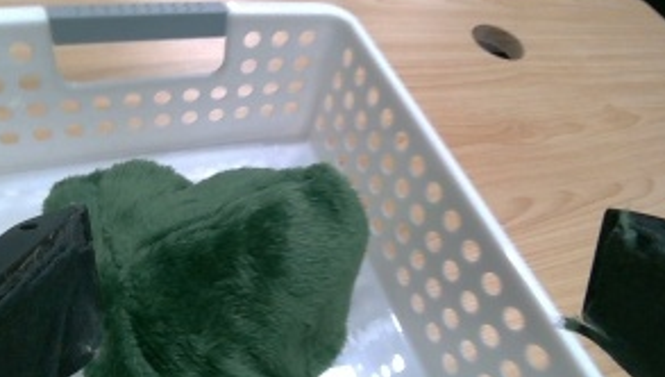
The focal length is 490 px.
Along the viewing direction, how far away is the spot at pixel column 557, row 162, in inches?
14.5 in

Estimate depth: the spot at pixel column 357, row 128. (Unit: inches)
10.2 in

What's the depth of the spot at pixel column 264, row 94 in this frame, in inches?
10.8 in

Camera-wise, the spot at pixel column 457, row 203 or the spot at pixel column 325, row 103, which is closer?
The spot at pixel column 457, row 203

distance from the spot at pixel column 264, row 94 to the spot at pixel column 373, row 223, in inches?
3.7 in

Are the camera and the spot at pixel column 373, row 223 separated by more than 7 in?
Yes

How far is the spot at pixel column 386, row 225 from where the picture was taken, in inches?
9.7 in

